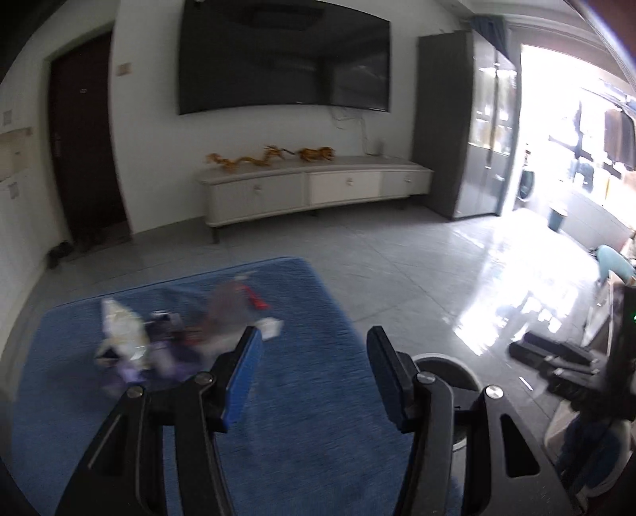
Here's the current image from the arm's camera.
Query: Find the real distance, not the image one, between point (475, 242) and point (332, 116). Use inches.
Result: 57.7 in
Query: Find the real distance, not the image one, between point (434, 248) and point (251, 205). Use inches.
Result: 47.8 in
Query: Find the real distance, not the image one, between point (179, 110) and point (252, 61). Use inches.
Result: 21.5 in
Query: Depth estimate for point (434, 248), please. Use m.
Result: 1.492 m
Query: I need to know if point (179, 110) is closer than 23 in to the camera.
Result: No
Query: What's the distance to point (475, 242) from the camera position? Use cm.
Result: 160.6 cm
